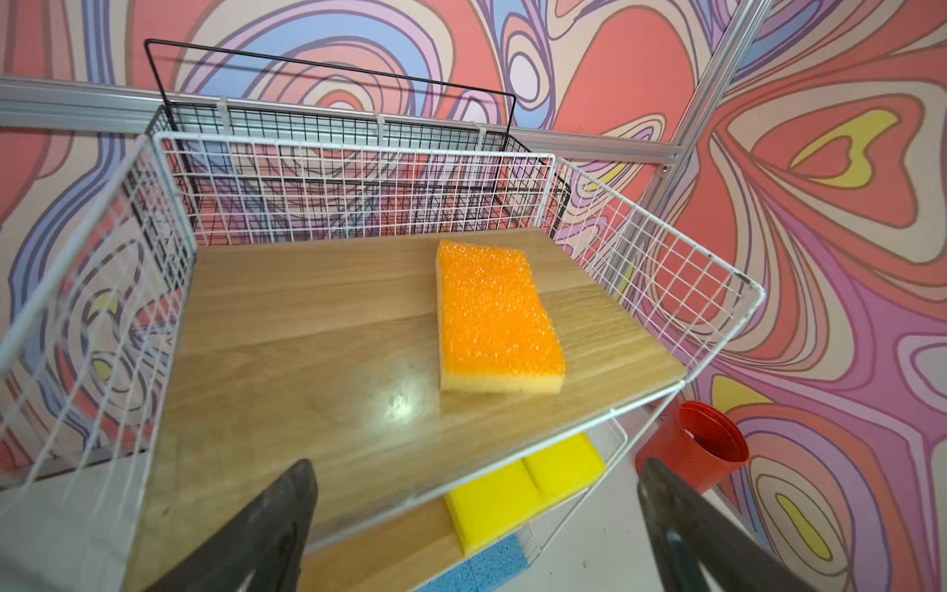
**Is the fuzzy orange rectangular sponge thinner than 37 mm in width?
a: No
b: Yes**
a

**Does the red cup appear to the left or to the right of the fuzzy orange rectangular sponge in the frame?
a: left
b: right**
b

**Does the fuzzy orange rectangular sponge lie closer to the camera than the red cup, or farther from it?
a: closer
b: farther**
a

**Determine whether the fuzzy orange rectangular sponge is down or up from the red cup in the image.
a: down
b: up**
b

